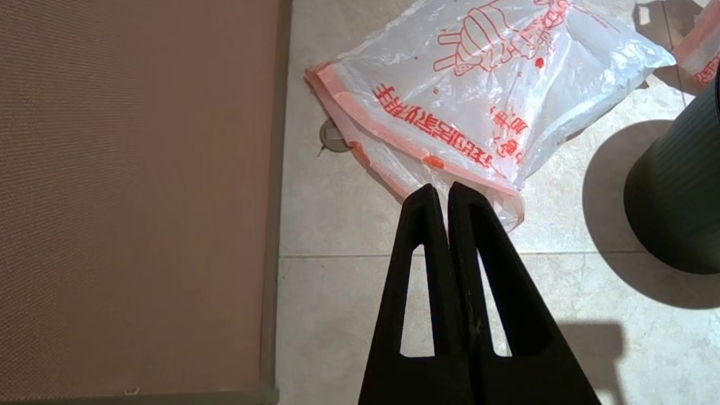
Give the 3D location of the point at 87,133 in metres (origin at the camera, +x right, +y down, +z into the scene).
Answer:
(-0.146, -0.037, 0.290)

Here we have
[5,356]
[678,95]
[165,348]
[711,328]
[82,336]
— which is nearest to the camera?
[5,356]

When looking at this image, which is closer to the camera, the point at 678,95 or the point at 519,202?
the point at 519,202

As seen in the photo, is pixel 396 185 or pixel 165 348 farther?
pixel 396 185

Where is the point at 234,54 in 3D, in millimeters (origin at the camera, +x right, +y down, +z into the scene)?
(-126, -151, 543)

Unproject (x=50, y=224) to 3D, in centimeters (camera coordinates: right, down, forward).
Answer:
(-14.9, 1.1, 26.0)

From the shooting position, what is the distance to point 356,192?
71.6 cm

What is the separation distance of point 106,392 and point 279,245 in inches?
15.55

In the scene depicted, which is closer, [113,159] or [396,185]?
[113,159]

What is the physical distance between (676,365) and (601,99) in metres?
0.369

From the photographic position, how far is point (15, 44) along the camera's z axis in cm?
24.3

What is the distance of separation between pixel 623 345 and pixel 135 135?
61.1 cm

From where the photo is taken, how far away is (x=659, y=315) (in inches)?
25.35

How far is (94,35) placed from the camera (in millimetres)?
298

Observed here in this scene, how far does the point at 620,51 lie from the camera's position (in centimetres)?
70.1

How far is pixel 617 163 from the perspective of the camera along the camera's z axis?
72.4 centimetres

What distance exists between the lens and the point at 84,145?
0.941 feet

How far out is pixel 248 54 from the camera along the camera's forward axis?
0.595 m

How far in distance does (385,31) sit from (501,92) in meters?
0.189

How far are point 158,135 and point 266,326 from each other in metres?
0.304

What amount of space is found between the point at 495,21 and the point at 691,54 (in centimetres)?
29.4

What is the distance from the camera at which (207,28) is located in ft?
1.535

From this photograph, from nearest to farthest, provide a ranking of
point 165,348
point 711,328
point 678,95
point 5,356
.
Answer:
1. point 5,356
2. point 165,348
3. point 711,328
4. point 678,95
